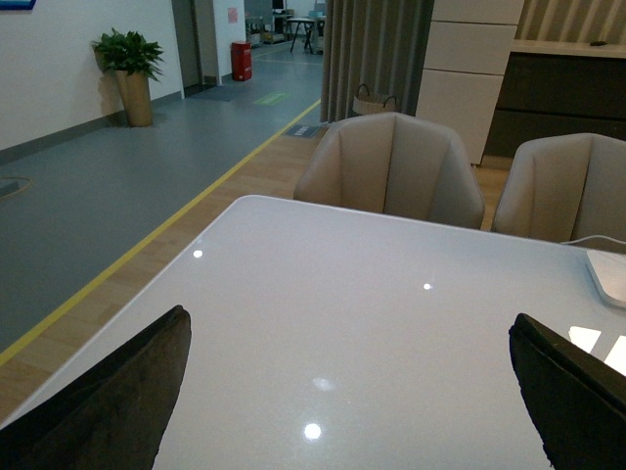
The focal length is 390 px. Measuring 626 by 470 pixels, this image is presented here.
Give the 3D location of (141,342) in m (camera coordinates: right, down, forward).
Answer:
(-0.036, 0.021, 0.082)

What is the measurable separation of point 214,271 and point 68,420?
2.056ft

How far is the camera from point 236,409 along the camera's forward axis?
447 millimetres

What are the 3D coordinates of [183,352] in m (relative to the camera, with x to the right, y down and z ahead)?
(-0.031, 0.027, 0.095)

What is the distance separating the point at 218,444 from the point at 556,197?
818mm

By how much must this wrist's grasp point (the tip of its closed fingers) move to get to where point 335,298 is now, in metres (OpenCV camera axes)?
(0.028, 0.070, 0.524)

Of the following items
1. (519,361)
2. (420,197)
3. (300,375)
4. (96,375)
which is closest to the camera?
(96,375)

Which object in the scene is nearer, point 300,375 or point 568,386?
point 568,386

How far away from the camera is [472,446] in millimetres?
415

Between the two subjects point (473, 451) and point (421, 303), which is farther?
point (421, 303)

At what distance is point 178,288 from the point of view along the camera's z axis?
63.3 centimetres

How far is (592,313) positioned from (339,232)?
457 mm

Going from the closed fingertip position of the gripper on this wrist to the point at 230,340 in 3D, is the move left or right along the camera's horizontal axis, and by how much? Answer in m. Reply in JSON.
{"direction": "left", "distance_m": 0.123}

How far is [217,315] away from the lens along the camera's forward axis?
1.910 feet

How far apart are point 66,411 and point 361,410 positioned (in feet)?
1.419

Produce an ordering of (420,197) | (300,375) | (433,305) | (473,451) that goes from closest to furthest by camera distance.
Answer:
1. (473,451)
2. (300,375)
3. (433,305)
4. (420,197)

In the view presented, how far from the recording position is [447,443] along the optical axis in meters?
0.419

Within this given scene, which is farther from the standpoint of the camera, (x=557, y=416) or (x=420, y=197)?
(x=420, y=197)

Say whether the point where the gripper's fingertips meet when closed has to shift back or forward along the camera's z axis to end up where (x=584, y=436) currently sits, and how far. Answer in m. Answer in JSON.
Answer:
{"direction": "back", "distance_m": 0.029}

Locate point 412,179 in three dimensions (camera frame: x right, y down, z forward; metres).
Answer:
(0.231, -0.141, 0.904)

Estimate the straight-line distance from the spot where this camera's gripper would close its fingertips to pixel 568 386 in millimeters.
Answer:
49

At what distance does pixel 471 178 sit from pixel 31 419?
0.895m

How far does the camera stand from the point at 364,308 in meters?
0.604

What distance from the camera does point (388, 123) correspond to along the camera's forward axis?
89.7 centimetres

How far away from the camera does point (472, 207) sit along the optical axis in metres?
0.842

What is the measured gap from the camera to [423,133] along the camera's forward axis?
2.886 feet

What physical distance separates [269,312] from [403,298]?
21.6 cm
